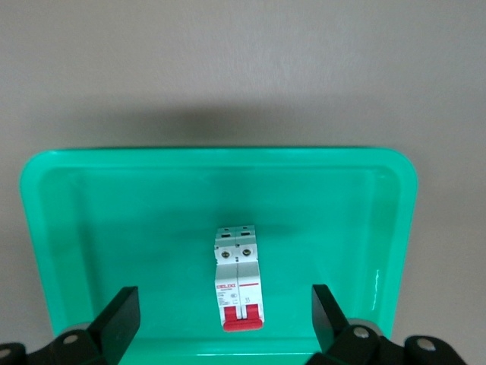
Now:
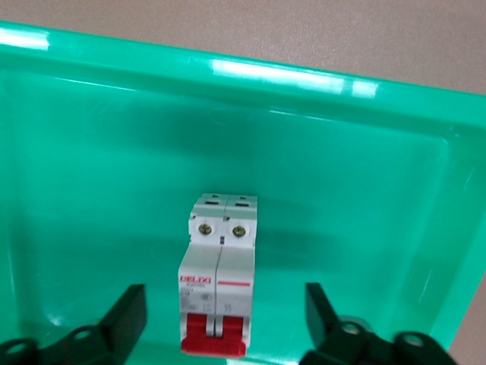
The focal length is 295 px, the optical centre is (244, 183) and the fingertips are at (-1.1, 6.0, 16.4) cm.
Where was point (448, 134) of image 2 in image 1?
[369, 168]
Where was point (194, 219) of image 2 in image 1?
[217, 249]
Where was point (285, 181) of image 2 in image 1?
[271, 212]
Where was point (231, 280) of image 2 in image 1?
[247, 282]
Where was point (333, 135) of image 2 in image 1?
[298, 179]
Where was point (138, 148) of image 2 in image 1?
[170, 207]
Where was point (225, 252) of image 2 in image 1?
[240, 266]
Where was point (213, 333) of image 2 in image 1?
[241, 316]
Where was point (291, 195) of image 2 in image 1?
[276, 220]
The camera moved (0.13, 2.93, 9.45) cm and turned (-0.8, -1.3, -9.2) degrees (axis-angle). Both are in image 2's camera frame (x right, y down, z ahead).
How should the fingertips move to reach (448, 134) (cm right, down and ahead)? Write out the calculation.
Same point in image 1: (369, 168)
Lens distortion: small
Corrected for the turn = (369, 168) rotated by (0.8, 1.3, 9.2) degrees = (378, 185)
Disparity in x = 378 − 448 = -70 px
Pixels from centre = 378 − 244 = 134 px
Depth = (focal length × move right − pixels from centre × move ahead) / disparity = (295 × 0.13 − 134 × 9.45) / (-70) = (38.35 − 1266.3) / (-70) = -1227.95 / (-70) = 17.5 cm
Right of the camera = (x − centre x) × depth / focal length = (448 − 244) × 17.5 / 295 = 12.1 cm
Down from the camera = (y − centre y) × depth / focal length = (134 − 183) × 17.5 / 295 = -2.9 cm
Offset = (right, down, depth) − fingertips = (12.1, -2.9, 17.5) − (-1.1, 6.0, 16.4) = (13.2, -8.9, 1.1) cm
Between the fingers? no
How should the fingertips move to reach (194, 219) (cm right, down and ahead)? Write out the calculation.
Same point in image 1: (217, 249)
Lens distortion: small
Corrected for the turn = (217, 249) rotated by (0.8, 1.3, 9.2) degrees = (214, 240)
Disparity in y = 240 − 219 = 21 px
Pixels from centre = 240 − 183 = 57 px
Depth = (focal length × move down − pixels from centre × move ahead) / disparity = (295 × 2.93 − 57 × 9.45) / 21 = (864.35 − 538.65) / 21 = 325.7 / 21 = 15.5 cm
Right of the camera = (x − centre x) × depth / focal length = (194 − 244) × 15.5 / 295 = -2.6 cm
Down from the camera = (y − centre y) × depth / focal length = (219 − 183) × 15.5 / 295 = 1.9 cm
Offset = (right, down, depth) − fingertips = (-2.6, 1.9, 15.5) − (-1.1, 6.0, 16.4) = (-1.5, -4.1, -0.9) cm
Between the fingers? no
